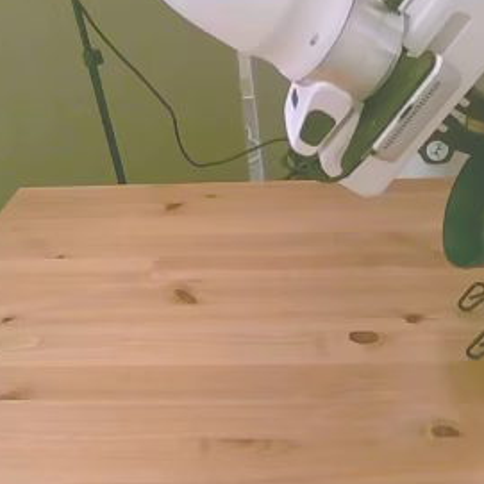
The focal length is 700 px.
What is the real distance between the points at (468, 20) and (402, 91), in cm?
7.2
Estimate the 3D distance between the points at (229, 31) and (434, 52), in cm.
15.7
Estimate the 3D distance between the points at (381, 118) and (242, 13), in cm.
15.0
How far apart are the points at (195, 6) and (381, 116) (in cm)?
17.2
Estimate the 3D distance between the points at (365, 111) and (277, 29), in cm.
10.8
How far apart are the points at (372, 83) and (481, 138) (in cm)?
13.2
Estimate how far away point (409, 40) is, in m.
0.519
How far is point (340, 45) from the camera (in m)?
0.487
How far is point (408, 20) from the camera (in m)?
0.516
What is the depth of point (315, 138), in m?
0.545
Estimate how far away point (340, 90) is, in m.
0.512
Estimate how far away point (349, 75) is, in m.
0.502
